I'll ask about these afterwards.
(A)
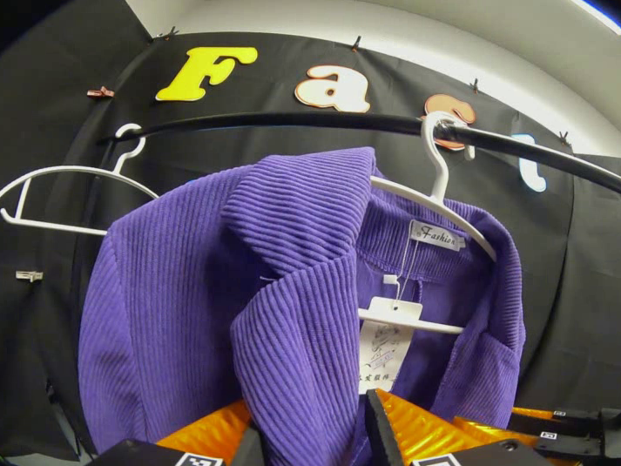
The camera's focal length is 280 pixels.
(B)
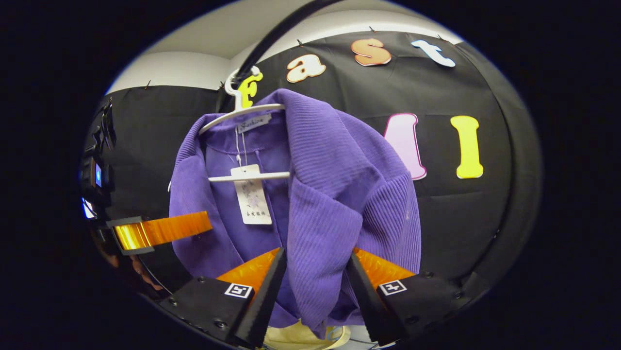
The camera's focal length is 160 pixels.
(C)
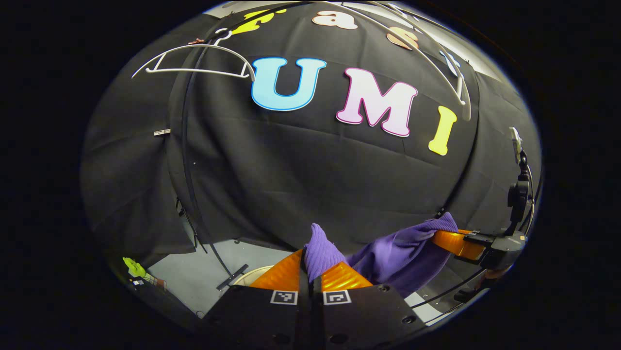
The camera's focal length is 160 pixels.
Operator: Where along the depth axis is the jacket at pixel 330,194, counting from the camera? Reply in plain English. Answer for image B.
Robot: 0.109 m from the camera.
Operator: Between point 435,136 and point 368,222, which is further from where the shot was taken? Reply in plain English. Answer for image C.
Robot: Point 368,222 is more distant.
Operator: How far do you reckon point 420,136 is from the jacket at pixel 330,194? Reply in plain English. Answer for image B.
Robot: Close to 0.527 m.
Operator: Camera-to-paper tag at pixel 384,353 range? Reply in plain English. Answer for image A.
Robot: The depth is 0.189 m.
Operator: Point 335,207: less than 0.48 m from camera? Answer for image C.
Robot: No.
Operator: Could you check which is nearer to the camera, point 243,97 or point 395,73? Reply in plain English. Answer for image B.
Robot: Point 395,73 is closest.
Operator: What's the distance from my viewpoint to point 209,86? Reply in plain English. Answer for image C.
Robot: Estimated at 0.476 m.
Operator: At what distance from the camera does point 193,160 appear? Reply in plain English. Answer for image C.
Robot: It's roughly 0.615 m from the lens.
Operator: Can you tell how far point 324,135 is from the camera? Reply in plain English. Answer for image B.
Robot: 0.116 m, roughly.
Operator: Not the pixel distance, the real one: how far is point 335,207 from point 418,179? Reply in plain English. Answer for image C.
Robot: Just about 0.421 m.
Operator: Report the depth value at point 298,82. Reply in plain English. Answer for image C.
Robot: Approximately 0.486 m.
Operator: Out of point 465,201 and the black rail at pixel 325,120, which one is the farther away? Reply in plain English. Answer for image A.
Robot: Point 465,201, by depth.
